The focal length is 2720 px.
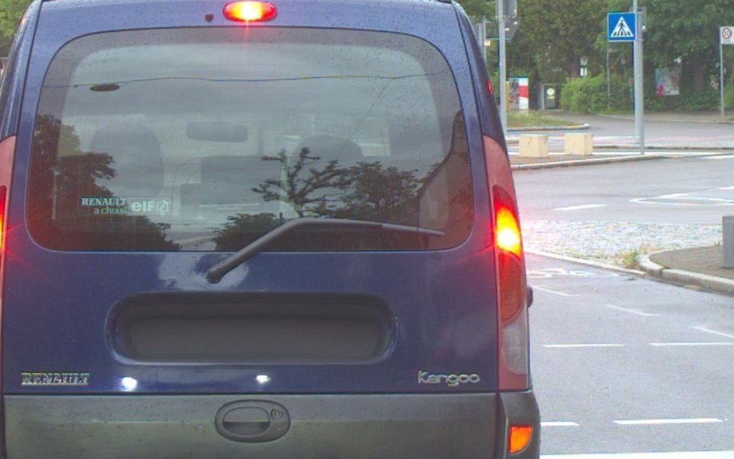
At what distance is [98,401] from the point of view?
278 inches

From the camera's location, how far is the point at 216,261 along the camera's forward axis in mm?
7113

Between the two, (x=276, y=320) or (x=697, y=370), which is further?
(x=697, y=370)

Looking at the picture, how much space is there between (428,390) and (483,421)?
19 cm

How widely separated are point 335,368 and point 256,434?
0.27 m

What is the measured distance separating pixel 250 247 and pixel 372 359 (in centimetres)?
44

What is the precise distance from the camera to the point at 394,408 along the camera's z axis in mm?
7130

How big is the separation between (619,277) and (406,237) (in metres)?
16.6

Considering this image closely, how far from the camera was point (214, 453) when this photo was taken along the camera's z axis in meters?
7.08

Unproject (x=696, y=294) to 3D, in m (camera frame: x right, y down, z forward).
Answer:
(2.59, 0.51, 21.56)

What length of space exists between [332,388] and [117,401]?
0.57 m

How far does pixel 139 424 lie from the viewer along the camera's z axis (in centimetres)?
712

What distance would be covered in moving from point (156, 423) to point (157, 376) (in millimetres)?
131

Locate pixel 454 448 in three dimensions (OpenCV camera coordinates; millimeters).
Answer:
(229, 573, 7206)

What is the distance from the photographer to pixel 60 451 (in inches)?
278

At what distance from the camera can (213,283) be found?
278 inches

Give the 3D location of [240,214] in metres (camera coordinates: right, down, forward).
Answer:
(-0.33, -0.04, 7.15)

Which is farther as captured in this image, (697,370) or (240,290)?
(697,370)

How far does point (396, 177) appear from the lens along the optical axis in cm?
716

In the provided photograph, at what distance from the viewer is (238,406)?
7.09 metres
